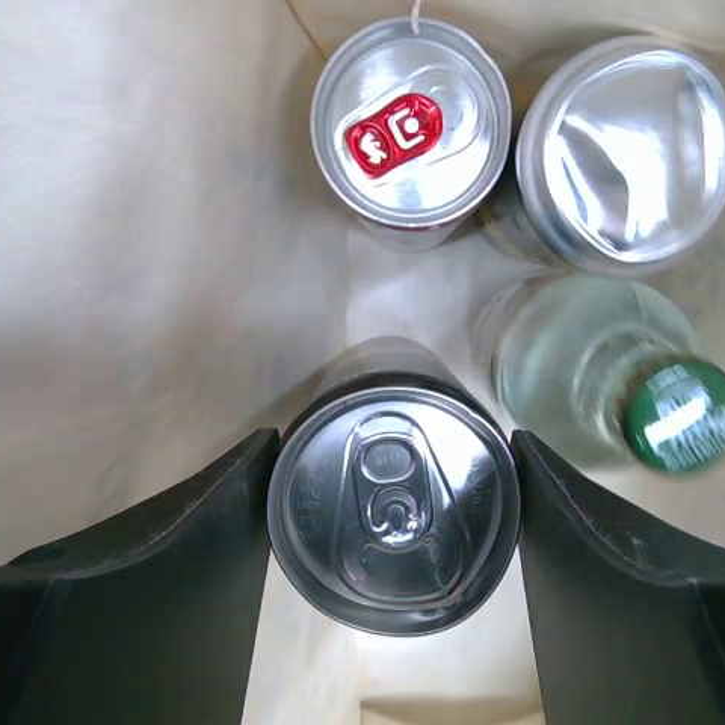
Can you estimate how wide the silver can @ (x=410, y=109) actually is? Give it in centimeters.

5.2 centimeters

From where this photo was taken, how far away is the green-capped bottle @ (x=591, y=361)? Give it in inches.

6.0 inches

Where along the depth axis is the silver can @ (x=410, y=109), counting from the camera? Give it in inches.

5.9 inches

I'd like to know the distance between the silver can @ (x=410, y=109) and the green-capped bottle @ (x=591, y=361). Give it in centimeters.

7.9 centimeters

